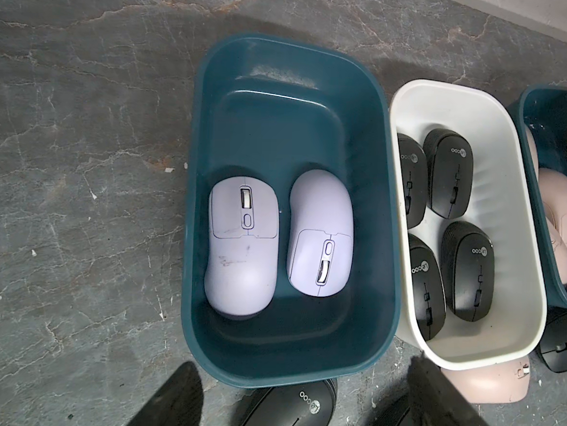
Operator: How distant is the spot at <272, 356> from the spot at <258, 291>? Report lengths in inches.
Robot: 1.9 in.
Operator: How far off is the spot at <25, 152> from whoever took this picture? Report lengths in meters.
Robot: 0.262 m.
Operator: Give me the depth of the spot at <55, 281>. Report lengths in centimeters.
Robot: 25.5 cm.
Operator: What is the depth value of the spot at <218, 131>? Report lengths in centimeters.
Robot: 29.9 cm.
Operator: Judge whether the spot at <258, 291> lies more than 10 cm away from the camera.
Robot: Yes.
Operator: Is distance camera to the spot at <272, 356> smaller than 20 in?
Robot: Yes.
